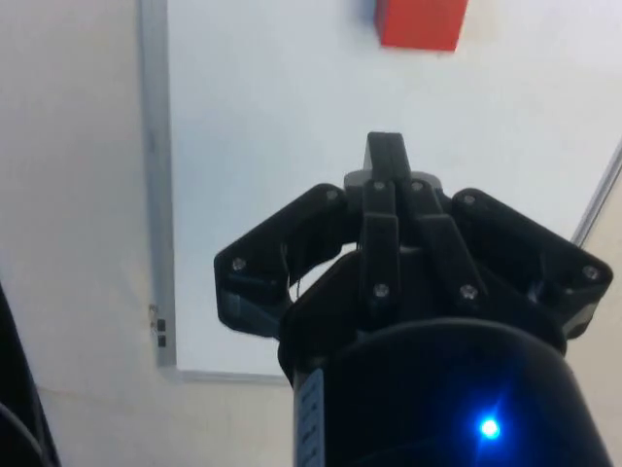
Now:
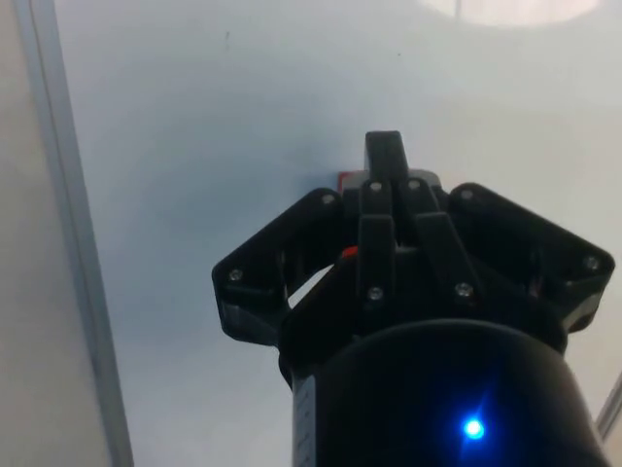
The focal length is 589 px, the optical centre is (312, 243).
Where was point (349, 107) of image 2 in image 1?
out of view
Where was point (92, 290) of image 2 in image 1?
[156, 70]
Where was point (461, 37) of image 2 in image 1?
out of view
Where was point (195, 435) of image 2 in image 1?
[230, 230]
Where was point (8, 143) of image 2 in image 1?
out of view
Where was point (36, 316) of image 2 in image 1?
[104, 96]
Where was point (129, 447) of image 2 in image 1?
[171, 240]
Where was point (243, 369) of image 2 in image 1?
[278, 162]
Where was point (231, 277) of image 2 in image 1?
moved
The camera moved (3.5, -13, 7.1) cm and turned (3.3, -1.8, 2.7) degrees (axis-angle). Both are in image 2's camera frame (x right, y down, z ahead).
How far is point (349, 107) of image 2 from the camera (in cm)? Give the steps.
Same point in image 1: out of view, so can't triangulate
Depth ≈ 31.8 cm
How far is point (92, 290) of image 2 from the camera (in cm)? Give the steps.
Same point in image 1: (156, 70)
Lens distortion: small
With the camera's turn undone = (156, 70) rotated by (-3.3, 1.8, -2.7) degrees = (171, 114)
Parallax in y = 114 − 290 = -176 px
Pixels from centre = 114 − 243 = -129 px
Depth = (focal length × move down − pixels from centre × move ahead) / parallax = (589 × (-13) − (-129) × 7.1) / (-176) = (-7657 − (-915.9)) / (-176) = -6741.1 / (-176) = 38.3 cm
